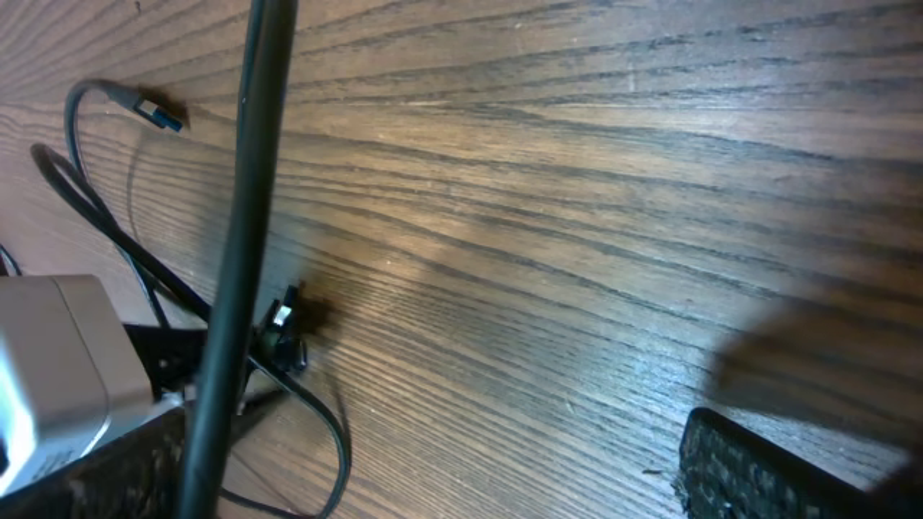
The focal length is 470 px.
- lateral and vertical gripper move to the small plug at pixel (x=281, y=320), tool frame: 68 mm left, 26 mm down.
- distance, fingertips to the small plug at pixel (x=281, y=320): 109 mm.
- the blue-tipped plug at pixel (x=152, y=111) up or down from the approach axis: Up.
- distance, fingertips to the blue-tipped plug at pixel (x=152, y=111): 170 mm.
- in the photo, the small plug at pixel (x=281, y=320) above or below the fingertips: Above.
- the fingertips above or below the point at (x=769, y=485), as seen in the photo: Above.
